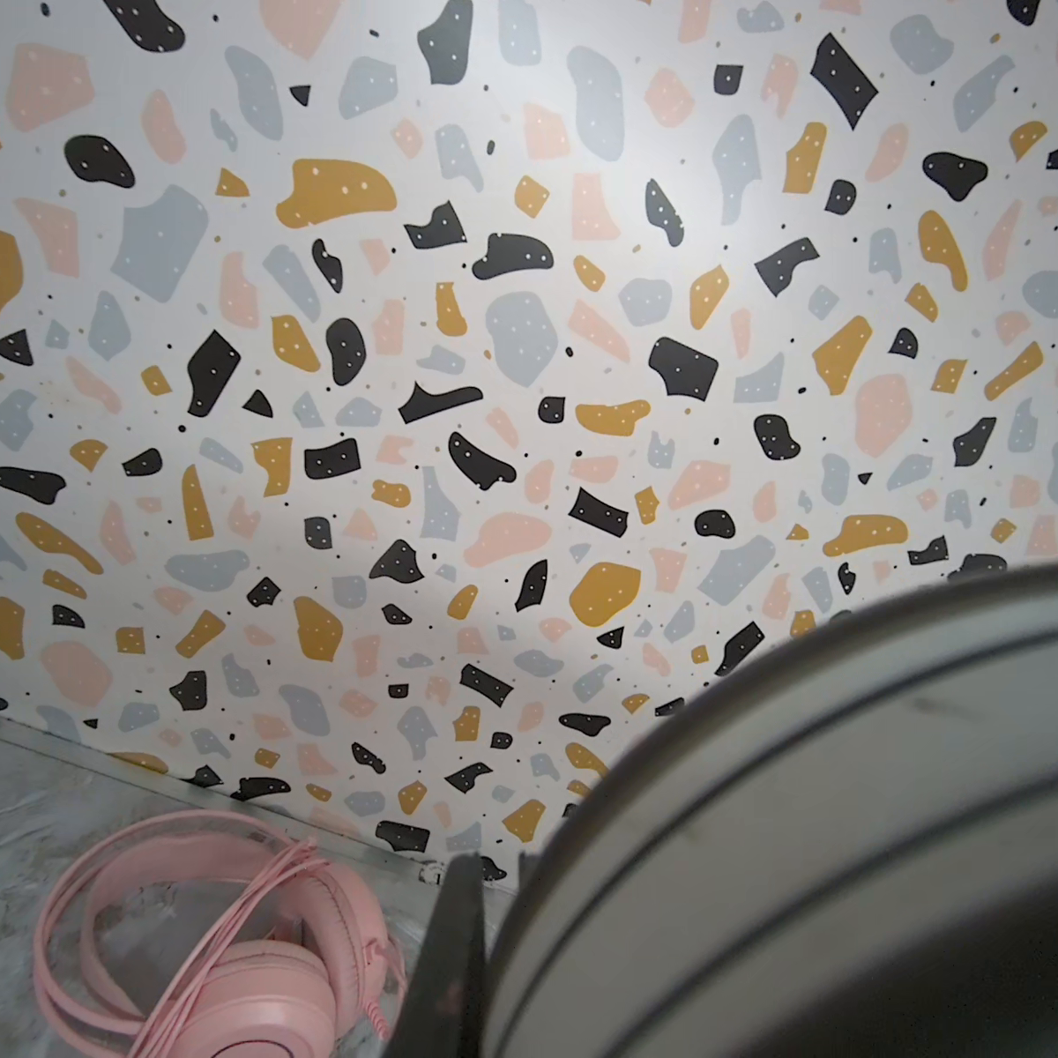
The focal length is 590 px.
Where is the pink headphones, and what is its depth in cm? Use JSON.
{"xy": [257, 997], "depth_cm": 35.3}
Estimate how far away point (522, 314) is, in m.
0.432
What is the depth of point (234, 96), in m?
0.364
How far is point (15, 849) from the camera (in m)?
0.434
